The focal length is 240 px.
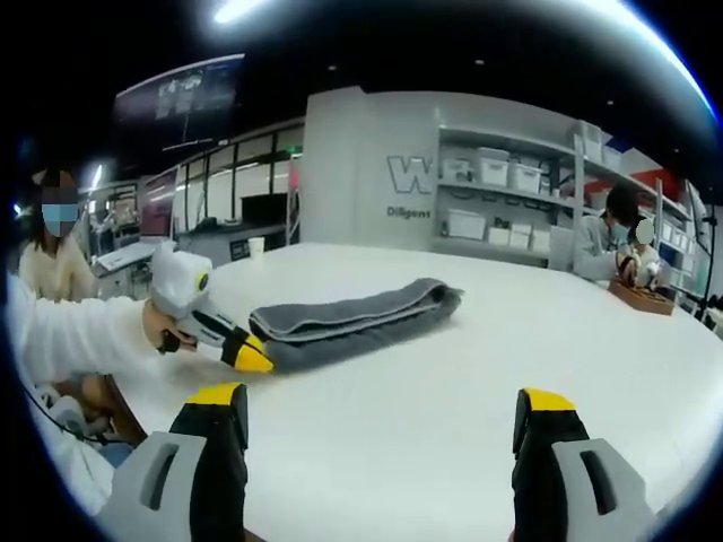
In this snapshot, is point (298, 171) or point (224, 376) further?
point (298, 171)

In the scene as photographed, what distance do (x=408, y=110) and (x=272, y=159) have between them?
2.347 metres

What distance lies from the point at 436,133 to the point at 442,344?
2085mm

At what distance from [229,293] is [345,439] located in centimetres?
51.1

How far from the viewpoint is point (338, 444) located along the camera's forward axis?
192 millimetres

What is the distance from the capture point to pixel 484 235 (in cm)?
232.1

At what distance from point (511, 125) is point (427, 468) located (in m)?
3.218

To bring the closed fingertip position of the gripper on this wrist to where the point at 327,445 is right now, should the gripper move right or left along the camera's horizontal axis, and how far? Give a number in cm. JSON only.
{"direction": "left", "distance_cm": 5.8}

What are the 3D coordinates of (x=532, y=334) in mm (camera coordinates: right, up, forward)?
(319, -107, 402)

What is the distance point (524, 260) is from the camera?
2.395 m

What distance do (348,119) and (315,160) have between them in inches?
26.54

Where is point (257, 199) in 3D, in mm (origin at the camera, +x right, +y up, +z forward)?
(-1822, 1272, 3200)

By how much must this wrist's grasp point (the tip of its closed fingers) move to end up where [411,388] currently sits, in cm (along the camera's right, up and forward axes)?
(3.4, -7.9, 15.0)

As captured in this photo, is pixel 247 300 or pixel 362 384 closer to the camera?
pixel 362 384

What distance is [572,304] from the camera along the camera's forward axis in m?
0.560

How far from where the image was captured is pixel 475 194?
8.046 feet

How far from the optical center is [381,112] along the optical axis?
2400mm

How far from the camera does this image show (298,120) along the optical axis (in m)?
2.934

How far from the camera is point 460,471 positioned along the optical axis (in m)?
0.158

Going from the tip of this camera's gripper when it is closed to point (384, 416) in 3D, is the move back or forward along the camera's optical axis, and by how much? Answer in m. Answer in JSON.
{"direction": "forward", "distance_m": 0.105}

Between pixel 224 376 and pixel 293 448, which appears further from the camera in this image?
pixel 224 376

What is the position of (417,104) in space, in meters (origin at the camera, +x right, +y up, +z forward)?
(0.507, 2.158, 2.287)

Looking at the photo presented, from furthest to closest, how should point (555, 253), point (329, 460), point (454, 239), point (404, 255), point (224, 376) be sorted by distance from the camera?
point (454, 239) > point (555, 253) > point (404, 255) > point (224, 376) > point (329, 460)

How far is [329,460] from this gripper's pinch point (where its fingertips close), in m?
0.129

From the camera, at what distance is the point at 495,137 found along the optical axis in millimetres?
1777

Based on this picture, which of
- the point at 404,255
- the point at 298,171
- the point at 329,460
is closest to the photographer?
the point at 329,460

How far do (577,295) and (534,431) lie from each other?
0.904 metres
